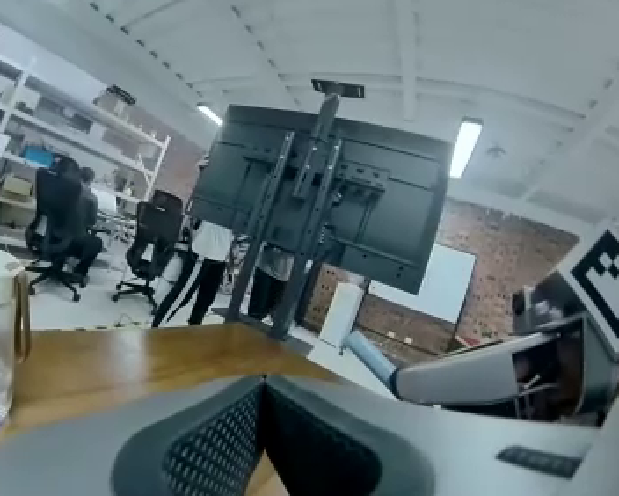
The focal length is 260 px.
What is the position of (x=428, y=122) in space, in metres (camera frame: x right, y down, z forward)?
(1.334, -1.360, 2.735)

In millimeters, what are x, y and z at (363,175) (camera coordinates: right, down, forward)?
(228, -303, 1103)

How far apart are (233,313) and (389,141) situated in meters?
0.983

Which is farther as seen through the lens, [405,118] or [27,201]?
[405,118]

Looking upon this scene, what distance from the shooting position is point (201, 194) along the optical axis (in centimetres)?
122.9

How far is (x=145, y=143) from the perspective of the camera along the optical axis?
271.9 centimetres

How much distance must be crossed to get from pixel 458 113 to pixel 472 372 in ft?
9.999

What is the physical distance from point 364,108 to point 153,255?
8.735 feet

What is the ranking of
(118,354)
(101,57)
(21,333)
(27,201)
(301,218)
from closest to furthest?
(21,333)
(118,354)
(301,218)
(27,201)
(101,57)

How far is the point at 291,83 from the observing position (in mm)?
2642

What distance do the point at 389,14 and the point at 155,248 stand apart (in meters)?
2.584

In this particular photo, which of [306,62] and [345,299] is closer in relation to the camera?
[306,62]

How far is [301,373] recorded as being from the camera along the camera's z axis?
548 millimetres

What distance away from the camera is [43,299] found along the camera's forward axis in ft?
4.139

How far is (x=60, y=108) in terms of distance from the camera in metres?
1.776

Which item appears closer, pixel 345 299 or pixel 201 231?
pixel 201 231

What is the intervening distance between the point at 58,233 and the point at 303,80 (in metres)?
2.665

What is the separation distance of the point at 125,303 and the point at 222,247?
1.155 meters

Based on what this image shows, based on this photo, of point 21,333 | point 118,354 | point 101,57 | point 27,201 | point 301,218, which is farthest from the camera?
point 101,57

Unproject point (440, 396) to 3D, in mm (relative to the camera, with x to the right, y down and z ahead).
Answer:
(84, 91, 150)

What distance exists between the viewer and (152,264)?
1.949 metres

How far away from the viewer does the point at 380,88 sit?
243.3 centimetres

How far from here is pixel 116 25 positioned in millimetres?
1800
